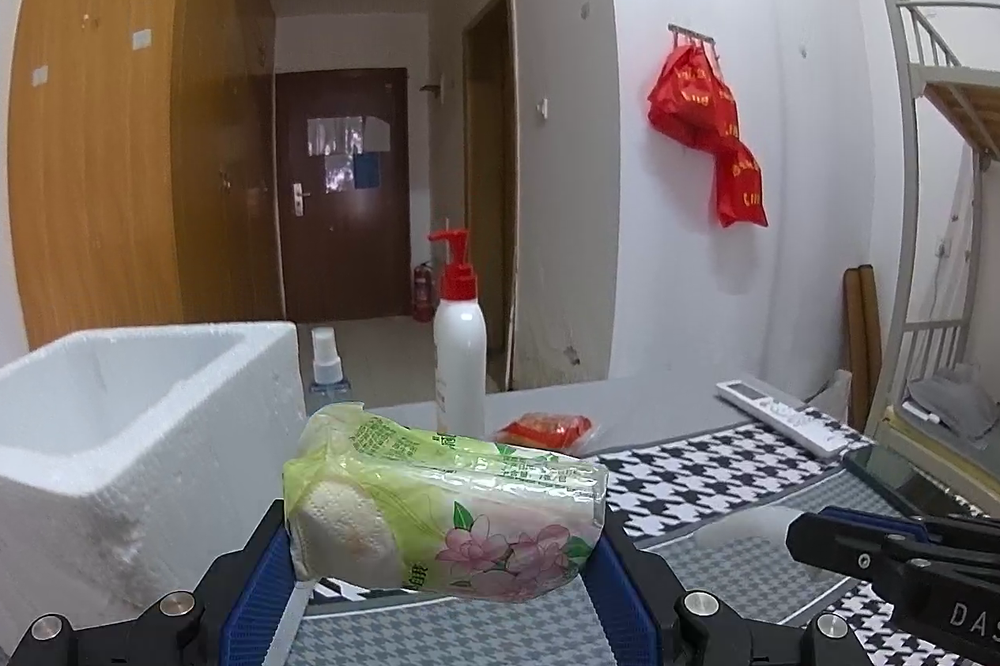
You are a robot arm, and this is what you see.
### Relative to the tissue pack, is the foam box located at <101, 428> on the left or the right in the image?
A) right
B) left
B

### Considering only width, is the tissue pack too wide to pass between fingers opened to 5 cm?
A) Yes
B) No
B

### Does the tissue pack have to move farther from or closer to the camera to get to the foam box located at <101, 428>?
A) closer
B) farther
B

